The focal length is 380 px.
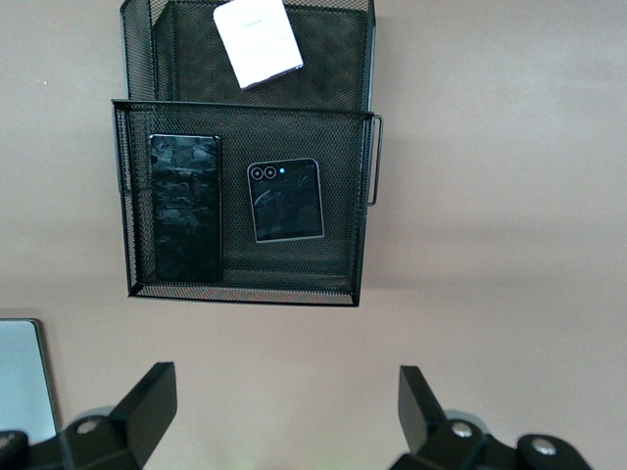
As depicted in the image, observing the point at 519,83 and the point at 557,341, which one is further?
the point at 557,341

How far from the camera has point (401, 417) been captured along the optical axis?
144 millimetres

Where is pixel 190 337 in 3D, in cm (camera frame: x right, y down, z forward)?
(-19.1, 15.3, 57.4)

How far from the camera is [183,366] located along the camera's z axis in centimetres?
58.7

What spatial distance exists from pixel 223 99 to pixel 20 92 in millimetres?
265

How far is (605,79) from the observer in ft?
1.602

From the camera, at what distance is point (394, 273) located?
1.806 feet

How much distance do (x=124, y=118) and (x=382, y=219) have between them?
337mm

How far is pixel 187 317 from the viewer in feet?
1.859

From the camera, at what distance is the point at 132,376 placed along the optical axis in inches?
23.27

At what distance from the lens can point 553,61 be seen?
483mm

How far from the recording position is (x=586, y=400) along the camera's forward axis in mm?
603

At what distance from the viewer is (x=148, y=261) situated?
1.392ft

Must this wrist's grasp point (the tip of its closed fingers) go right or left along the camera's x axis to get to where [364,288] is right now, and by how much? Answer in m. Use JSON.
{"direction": "right", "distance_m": 0.082}

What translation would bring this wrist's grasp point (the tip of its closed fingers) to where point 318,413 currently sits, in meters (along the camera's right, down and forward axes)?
(0.015, 0.226, 0.445)

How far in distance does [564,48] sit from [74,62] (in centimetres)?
62.6

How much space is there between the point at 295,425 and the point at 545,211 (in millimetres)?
502

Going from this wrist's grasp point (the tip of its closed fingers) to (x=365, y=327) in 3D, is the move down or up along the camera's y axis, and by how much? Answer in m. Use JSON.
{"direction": "down", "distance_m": 0.078}

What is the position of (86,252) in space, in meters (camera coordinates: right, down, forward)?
(-0.330, 0.022, 0.541)

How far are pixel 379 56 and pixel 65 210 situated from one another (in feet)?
1.560

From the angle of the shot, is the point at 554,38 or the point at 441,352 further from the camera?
the point at 441,352

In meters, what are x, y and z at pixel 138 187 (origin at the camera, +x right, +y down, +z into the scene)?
(-0.190, -0.053, 0.404)

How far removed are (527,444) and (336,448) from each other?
23.93 inches

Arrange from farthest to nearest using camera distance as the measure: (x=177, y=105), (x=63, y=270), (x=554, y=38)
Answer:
(x=63, y=270)
(x=554, y=38)
(x=177, y=105)

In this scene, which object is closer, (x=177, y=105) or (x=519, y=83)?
(x=177, y=105)

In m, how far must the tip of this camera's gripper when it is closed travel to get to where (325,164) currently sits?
0.266

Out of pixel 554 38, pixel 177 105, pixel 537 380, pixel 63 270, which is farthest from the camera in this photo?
pixel 537 380
